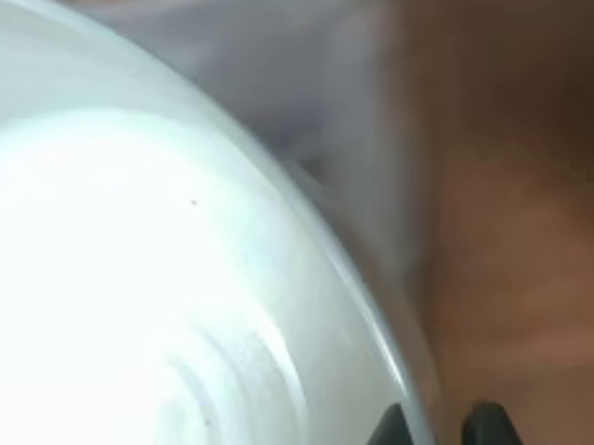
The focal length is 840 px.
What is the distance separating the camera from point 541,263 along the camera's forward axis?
1.307ft

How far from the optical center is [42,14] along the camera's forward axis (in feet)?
0.410

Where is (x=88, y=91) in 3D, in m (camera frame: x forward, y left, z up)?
(0.130, 0.030, 0.020)

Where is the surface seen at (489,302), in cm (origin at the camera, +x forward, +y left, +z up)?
(40.2, -9.5, -3.9)

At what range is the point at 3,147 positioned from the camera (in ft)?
0.455

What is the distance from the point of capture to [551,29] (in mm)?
438

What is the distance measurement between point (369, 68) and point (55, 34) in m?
0.360

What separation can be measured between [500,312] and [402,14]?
188 millimetres

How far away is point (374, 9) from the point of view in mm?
488

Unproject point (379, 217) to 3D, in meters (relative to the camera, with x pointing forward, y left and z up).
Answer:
(0.422, -0.043, 0.003)

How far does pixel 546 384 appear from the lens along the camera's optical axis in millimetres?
378

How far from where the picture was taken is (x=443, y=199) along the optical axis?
431 millimetres

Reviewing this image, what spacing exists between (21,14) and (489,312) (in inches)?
12.39

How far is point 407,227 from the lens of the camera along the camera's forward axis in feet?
1.423

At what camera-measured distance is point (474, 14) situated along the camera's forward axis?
46.0 cm
